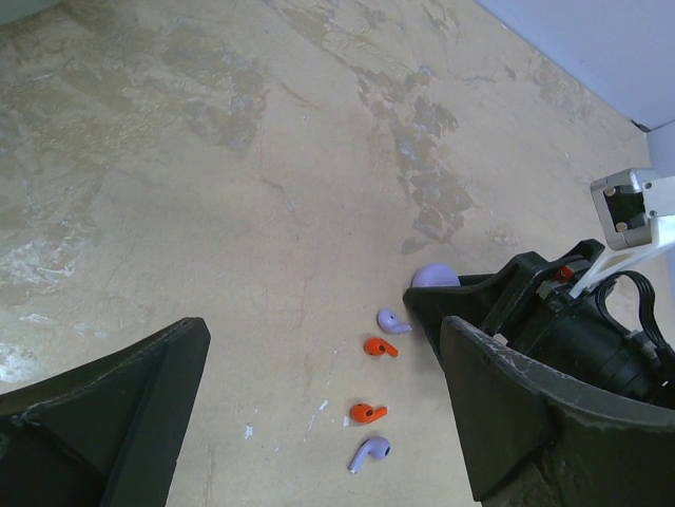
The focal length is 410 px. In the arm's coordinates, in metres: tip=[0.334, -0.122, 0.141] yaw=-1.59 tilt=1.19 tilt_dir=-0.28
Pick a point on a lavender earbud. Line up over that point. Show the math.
Lavender earbud: at (375, 446)
Spot straight below the gripper: (214, 346)
Offset right in the image ~ 0.118 m
Offset up in the image ~ -0.065 m
Image right, in the arm's axes = (cos(yaw), sin(yaw)) = (cos(-1.59), sin(-1.59)) = (-0.019, -1.000)
Image up, in the arm's axes = (-sin(yaw), cos(yaw)) = (1.000, -0.019)
Move = offset right * image right + offset up * image up = 0.118 * (-0.019, -1.000) + (-0.065) * (1.000, -0.019) = (-0.067, -0.117) m
Goal = tip + move = (0.334, -0.122) + (-0.067, -0.117) = (0.267, -0.239) m
Distance to move = sqrt((-0.067)**2 + (-0.117)**2) = 0.135 m
Lined up to begin with (within 0.02 m)? 0.135 >= 0.02, so no
